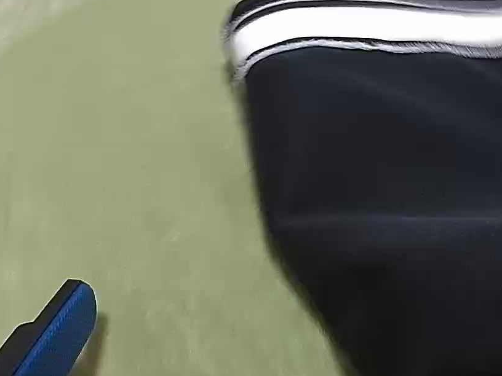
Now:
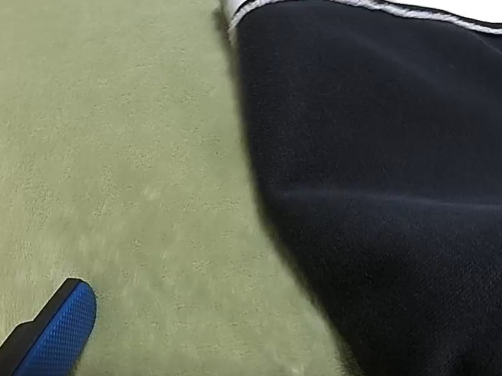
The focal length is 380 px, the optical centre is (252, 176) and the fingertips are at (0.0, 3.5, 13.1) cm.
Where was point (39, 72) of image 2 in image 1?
[70, 128]
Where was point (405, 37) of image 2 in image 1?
[402, 71]
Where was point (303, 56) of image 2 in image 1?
[305, 100]
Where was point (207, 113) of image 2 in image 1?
[220, 162]
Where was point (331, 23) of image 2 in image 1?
[330, 66]
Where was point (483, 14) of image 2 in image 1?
[480, 39]
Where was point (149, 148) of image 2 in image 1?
[170, 197]
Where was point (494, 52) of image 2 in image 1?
[492, 74]
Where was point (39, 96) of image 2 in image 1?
[71, 150]
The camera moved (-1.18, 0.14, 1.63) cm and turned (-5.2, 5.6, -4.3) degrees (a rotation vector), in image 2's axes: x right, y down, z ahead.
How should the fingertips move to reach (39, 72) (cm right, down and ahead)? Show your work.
Match in image 1: (70, 128)
Lens distortion: too large to triangulate
Depth ≈ 17.0 cm
Right of the camera ≈ -11.1 cm
Down from the camera ≈ -5.4 cm
Offset = (right, down, depth) - fingertips = (-11.1, -5.4, 17.0) - (0.0, 3.5, 13.1) = (-11.1, -8.9, 3.9) cm
Would the fingertips close on that exact spot? no
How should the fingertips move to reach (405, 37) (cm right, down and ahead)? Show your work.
Match in image 1: (402, 71)
Lens distortion: too large to triangulate
Depth ≈ 15.4 cm
Right of the camera ≈ 7.0 cm
Down from the camera ≈ -6.3 cm
Offset = (right, down, depth) - fingertips = (7.0, -6.3, 15.4) - (0.0, 3.5, 13.1) = (7.0, -9.8, 2.3) cm
Would the fingertips close on that exact spot? no
